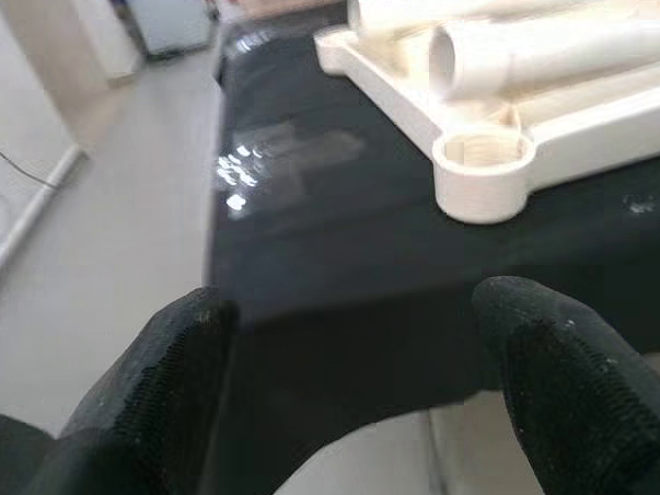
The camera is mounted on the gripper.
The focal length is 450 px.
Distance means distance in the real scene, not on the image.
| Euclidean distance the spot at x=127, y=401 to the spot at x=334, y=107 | 42.3 centimeters. |
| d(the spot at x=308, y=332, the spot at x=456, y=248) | 10.0 centimeters. |
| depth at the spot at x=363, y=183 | 33.2 centimeters. |
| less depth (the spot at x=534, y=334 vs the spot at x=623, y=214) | The spot at x=534, y=334. |
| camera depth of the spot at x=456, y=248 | 26.2 centimeters. |
